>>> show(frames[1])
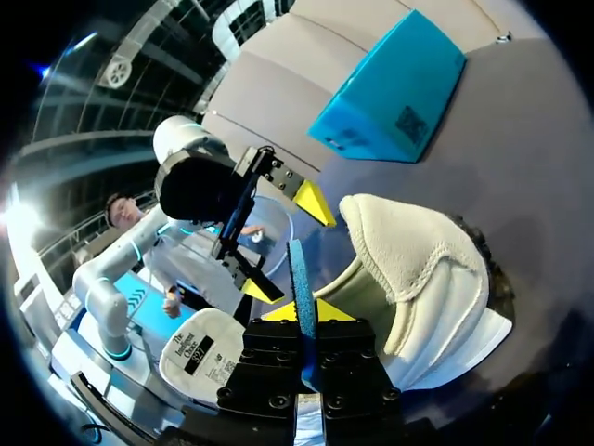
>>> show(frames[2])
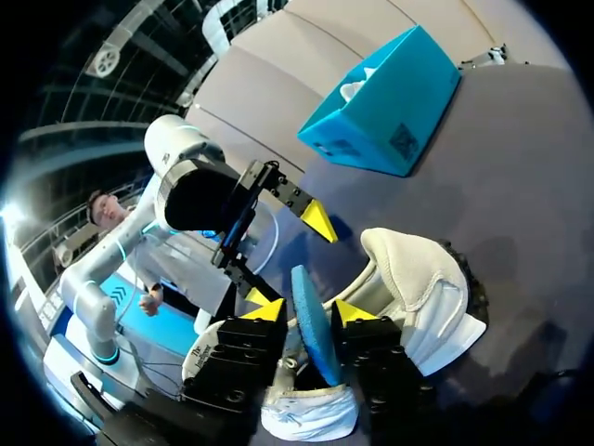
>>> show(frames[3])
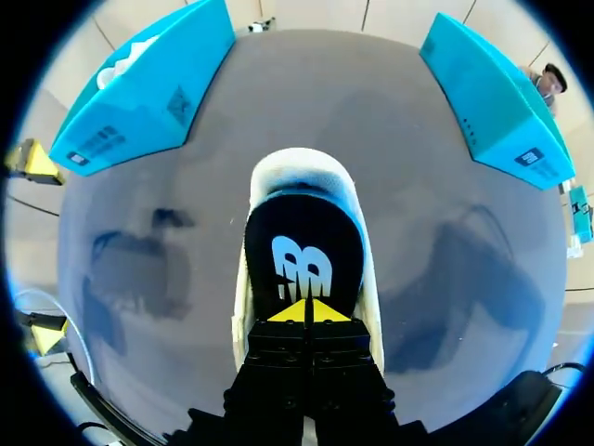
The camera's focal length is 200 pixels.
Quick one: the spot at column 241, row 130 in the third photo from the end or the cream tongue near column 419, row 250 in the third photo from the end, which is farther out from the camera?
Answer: the spot at column 241, row 130 in the third photo from the end
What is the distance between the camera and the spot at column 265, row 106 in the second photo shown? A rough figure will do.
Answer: 145 cm
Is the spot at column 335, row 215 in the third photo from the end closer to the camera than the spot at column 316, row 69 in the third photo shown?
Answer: no
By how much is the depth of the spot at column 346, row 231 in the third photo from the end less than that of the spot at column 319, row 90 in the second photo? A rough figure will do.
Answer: 106 cm
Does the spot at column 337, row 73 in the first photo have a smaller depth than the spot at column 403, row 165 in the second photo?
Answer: no
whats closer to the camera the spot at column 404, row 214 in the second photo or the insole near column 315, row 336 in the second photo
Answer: the insole near column 315, row 336 in the second photo
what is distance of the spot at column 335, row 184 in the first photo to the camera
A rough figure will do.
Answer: 53 cm
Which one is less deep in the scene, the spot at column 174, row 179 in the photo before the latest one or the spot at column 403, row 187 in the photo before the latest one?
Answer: the spot at column 174, row 179 in the photo before the latest one
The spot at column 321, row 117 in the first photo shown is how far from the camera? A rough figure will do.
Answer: 31 cm
